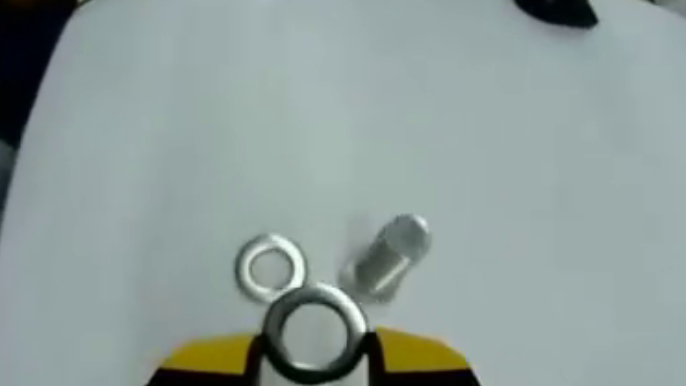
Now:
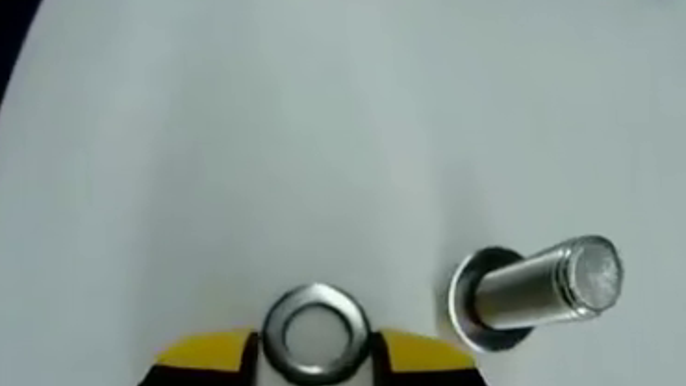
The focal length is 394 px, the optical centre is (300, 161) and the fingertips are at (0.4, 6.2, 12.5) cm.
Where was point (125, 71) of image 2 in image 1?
[128, 113]
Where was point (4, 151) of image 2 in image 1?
[26, 175]
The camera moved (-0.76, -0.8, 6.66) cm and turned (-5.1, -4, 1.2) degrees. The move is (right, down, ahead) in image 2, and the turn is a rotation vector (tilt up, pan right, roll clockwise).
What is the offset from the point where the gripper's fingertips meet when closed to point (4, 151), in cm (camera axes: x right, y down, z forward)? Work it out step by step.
In image 1: (26, 175)
Lens distortion: too large to triangulate
Depth ~ 15.8 cm
Right of the camera ~ -15.0 cm
Down from the camera ~ -0.5 cm
From the fingertips = (right, down, depth) - fingertips = (-15.0, -0.5, 15.8) - (0.4, 6.2, 12.5) = (-15.4, -6.7, 3.3) cm
Between the fingers? no
